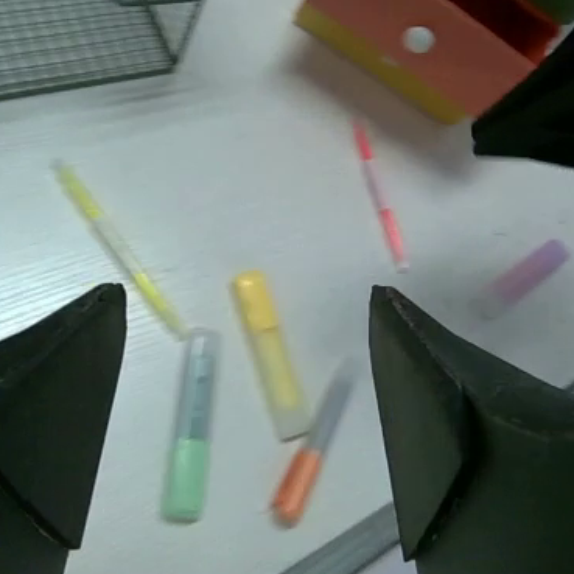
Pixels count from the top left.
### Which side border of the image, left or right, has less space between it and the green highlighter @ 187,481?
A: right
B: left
B

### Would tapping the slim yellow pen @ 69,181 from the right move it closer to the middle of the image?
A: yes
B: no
B

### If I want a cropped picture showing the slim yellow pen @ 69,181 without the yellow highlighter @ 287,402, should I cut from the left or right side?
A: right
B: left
A

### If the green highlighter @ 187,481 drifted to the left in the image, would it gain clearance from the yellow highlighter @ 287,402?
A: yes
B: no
A

